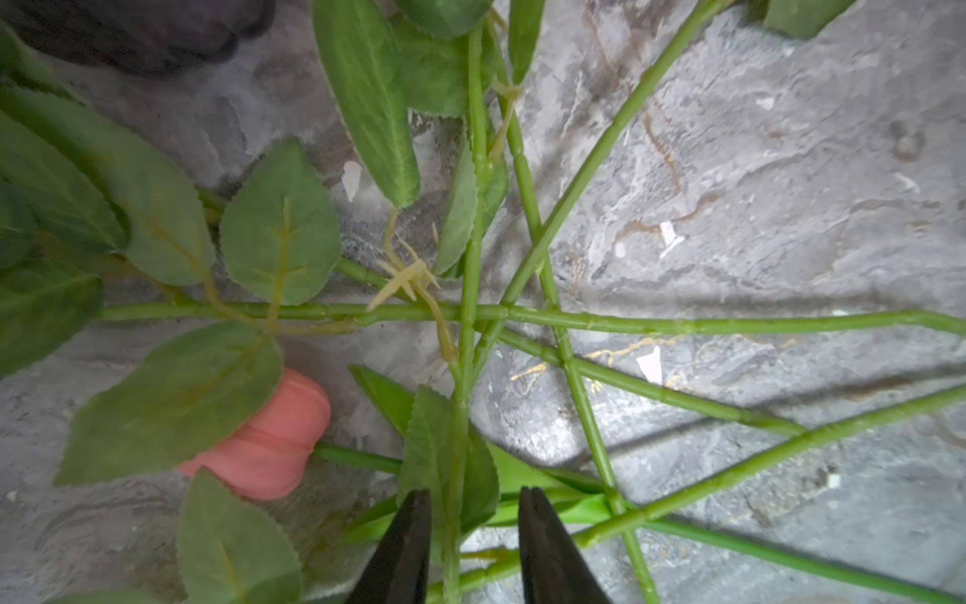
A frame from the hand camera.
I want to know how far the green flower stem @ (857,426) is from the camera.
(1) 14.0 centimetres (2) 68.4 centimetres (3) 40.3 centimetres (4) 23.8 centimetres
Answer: (1) 14.0 centimetres
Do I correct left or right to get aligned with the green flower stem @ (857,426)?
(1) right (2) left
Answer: (1) right
